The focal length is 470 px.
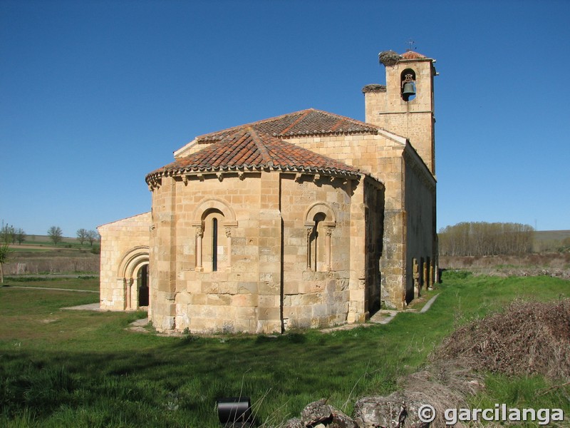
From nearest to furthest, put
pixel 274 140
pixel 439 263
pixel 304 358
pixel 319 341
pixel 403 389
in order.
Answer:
pixel 403 389 < pixel 304 358 < pixel 319 341 < pixel 274 140 < pixel 439 263

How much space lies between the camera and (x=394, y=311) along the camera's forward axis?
46.6 feet

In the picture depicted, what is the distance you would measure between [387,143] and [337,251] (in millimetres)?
4941

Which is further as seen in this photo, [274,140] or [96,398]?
[274,140]

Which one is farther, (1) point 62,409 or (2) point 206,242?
(2) point 206,242

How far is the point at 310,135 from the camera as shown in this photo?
15.5 metres

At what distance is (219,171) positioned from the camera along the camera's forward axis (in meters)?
10.8

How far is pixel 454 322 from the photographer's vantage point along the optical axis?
25.8ft

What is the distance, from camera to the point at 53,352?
26.3 feet

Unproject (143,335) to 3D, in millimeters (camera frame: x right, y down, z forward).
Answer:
(-3379, 2902, 11125)

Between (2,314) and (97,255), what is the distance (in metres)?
46.0

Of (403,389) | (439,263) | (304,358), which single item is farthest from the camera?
(439,263)

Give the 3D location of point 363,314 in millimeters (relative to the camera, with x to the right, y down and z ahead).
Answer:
(2009, 2578, 11992)

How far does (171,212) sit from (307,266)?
3.57 meters

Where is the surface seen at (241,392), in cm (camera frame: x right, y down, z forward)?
(-48, 198, 518)

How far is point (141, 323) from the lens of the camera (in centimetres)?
1324

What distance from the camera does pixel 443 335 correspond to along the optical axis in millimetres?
8773

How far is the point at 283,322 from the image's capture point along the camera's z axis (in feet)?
35.4

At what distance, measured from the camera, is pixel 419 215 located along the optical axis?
67.3 feet

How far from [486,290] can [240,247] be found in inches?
485

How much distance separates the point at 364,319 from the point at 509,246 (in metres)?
62.3

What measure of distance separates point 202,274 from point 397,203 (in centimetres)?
718

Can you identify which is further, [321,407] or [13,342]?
[13,342]
